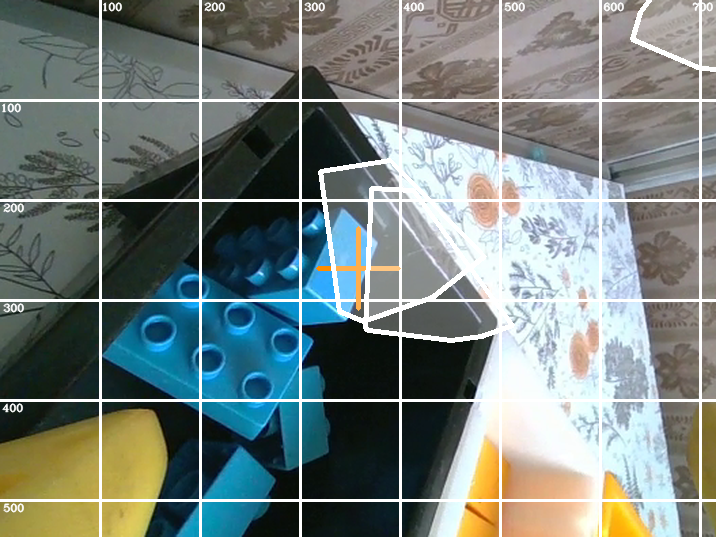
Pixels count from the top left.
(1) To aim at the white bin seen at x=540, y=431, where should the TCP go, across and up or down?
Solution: 56 millimetres to the right, 117 millimetres down
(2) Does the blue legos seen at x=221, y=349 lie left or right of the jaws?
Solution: left
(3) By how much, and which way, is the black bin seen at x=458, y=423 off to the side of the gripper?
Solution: 13 millimetres to the right
